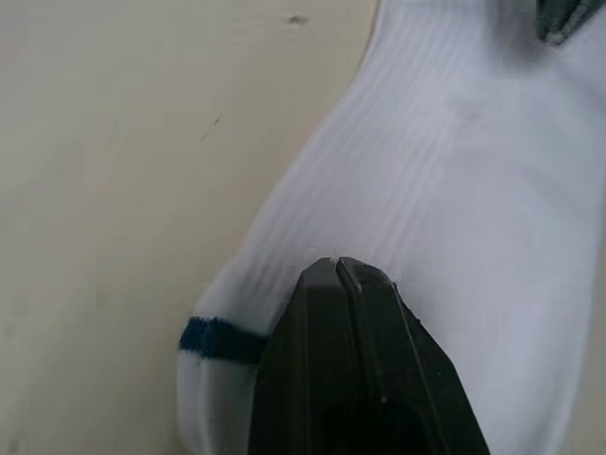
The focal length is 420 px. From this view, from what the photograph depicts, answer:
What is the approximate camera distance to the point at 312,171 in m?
0.108

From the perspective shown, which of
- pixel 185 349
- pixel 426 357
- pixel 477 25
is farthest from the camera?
pixel 477 25

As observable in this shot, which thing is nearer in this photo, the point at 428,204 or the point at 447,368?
the point at 447,368

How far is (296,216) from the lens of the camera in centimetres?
10.2

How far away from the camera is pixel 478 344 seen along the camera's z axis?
3.52 inches

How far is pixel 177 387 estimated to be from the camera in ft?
0.286

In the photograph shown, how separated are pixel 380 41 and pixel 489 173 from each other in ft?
0.183

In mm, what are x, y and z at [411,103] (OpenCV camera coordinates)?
(31, -35, 119)

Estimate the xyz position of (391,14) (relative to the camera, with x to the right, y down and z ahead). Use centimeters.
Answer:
(3.0, -7.1, 13.9)

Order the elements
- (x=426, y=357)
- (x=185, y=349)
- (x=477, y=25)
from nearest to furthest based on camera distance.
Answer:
1. (x=426, y=357)
2. (x=185, y=349)
3. (x=477, y=25)

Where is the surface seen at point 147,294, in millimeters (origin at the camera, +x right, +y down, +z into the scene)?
(-38, 17, 102)

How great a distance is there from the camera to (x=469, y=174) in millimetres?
110

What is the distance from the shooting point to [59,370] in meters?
0.096

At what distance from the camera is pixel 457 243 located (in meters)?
0.100

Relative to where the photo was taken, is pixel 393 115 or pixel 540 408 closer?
pixel 540 408

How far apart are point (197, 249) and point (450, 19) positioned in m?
0.107

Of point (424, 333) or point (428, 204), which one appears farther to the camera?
point (428, 204)

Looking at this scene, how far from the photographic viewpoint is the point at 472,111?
11.9 cm

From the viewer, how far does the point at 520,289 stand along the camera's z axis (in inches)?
3.76

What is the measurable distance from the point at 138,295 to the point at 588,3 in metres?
0.140

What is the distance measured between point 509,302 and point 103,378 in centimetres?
9.4
